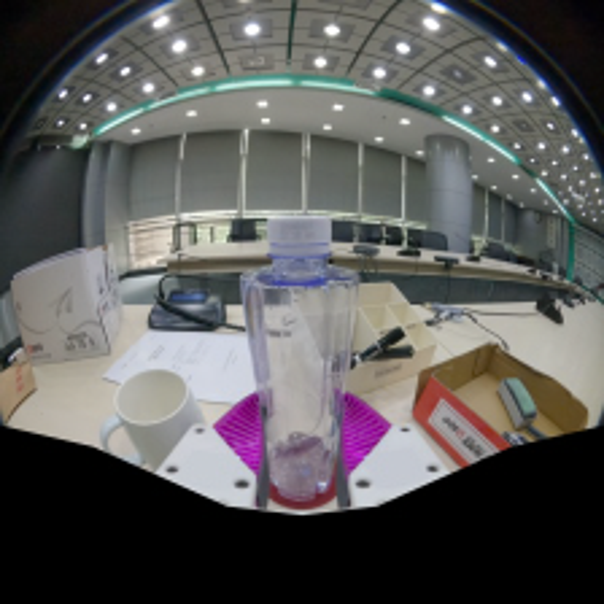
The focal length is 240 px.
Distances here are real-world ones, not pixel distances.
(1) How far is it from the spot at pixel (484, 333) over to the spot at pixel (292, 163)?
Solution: Roughly 5.08 meters.
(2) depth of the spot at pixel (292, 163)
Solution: Roughly 4.49 meters.
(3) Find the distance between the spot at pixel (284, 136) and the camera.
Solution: Roughly 4.21 meters.
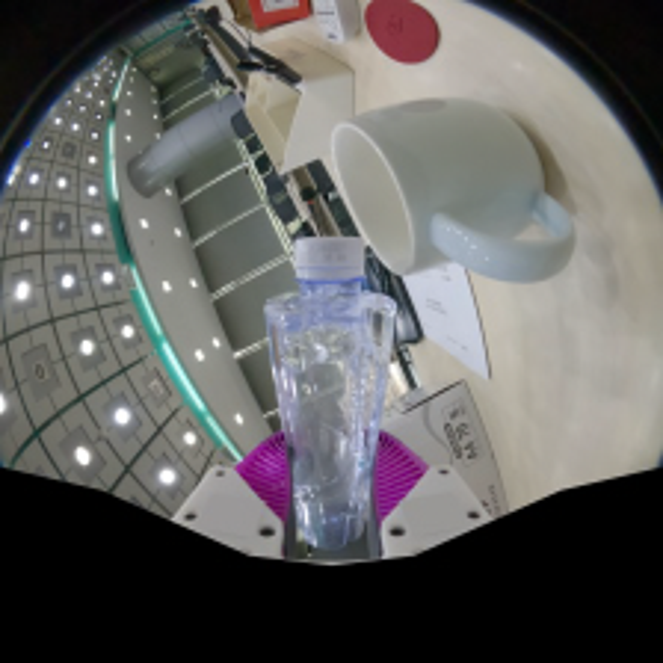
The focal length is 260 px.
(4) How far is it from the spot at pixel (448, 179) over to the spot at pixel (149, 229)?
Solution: Roughly 4.83 meters.
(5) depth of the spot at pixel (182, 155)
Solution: Roughly 2.99 meters.
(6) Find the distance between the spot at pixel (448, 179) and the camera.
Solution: Roughly 0.07 meters.
